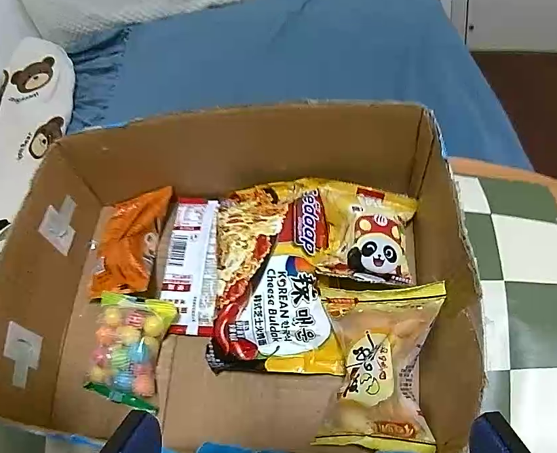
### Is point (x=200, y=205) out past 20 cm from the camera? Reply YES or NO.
YES.

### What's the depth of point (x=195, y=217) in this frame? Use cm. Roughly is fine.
38 cm.

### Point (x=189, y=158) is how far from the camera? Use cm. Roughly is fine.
36 cm.

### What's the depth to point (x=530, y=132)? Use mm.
1333 mm.

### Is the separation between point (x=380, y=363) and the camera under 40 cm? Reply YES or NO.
YES.

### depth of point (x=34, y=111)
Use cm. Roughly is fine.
111 cm.

